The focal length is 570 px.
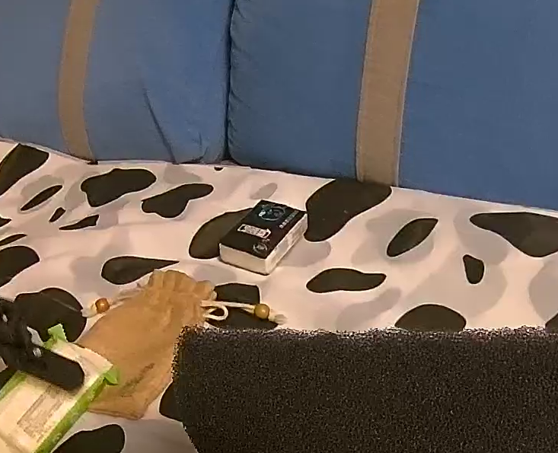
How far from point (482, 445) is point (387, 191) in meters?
0.458

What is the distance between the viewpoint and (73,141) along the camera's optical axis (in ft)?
2.302

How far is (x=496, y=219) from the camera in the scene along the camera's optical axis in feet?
1.568

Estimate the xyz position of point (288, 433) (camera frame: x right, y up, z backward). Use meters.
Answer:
(0.001, -0.042, -0.110)

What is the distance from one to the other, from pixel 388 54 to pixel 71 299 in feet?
1.164

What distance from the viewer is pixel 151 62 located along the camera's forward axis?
2.058 feet

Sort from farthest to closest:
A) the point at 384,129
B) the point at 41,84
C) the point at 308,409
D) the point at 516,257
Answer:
the point at 41,84 > the point at 384,129 > the point at 516,257 > the point at 308,409

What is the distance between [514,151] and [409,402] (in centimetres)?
42.6

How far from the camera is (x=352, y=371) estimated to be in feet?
0.389

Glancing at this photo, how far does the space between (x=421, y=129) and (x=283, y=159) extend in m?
0.155

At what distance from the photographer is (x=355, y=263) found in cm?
48.2

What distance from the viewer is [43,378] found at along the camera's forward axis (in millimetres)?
307

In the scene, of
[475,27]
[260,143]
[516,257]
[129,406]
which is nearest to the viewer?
[129,406]

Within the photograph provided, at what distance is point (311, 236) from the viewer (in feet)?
1.725

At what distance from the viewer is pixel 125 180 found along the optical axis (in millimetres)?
653

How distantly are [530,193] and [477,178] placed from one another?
5.1 centimetres

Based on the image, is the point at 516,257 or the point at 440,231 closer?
the point at 516,257

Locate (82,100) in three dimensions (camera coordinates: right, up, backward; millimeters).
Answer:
(-245, 162, -667)

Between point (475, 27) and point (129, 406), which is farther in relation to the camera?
point (475, 27)

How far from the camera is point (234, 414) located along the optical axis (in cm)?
11.7

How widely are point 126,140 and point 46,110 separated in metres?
0.134

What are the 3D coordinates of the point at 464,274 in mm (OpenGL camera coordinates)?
(146, -36, -434)

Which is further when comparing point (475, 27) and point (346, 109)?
point (346, 109)
